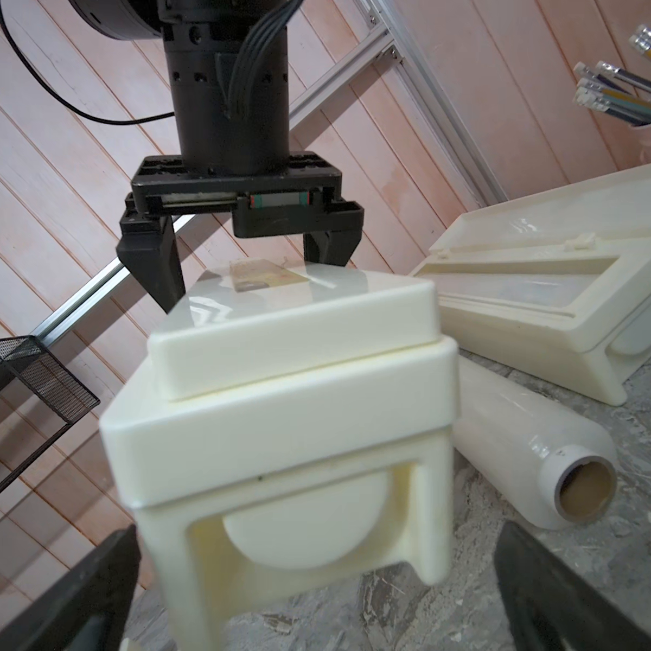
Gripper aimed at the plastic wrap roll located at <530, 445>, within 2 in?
no

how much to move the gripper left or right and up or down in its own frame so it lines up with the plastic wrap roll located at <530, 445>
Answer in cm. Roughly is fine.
It's 13 cm to the right and 6 cm down in the gripper's frame.

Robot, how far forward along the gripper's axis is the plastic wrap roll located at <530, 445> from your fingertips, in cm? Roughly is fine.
Around 10 cm to go.

